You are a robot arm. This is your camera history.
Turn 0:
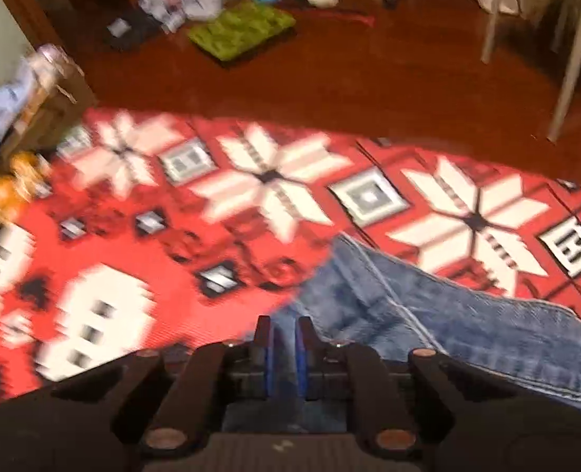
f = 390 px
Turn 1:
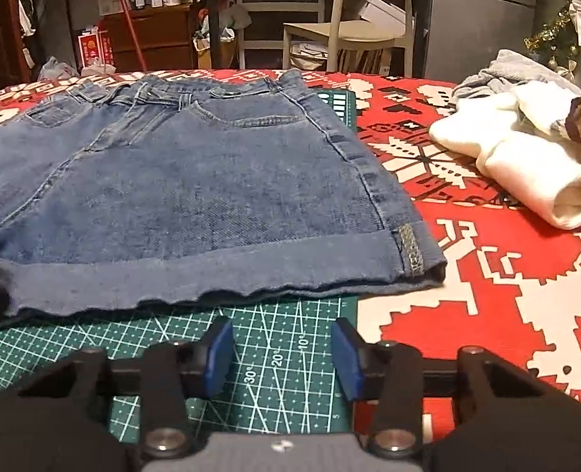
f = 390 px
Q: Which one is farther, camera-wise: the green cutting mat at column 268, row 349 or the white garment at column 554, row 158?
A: The white garment.
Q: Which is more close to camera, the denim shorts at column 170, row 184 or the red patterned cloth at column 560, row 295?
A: The red patterned cloth.
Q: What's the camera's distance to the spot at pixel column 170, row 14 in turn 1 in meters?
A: 1.63 m.
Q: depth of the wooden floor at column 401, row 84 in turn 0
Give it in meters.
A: 1.01 m.
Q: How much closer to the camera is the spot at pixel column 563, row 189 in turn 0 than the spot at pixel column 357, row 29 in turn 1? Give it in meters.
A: 1.01 m.
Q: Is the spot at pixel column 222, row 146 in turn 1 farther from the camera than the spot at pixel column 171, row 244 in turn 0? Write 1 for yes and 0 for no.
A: 1
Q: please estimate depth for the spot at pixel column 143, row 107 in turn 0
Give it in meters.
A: 1.16 m.
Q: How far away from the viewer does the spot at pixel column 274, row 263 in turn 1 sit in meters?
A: 0.20 m.
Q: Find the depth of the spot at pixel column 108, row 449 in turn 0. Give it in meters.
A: 0.05 m.
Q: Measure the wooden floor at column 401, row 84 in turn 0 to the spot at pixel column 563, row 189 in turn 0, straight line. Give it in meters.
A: 0.91 m.
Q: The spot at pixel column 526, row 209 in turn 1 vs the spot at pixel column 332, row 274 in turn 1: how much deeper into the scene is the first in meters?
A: 0.06 m.
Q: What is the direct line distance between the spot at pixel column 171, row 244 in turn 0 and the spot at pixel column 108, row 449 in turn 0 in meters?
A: 0.20 m.
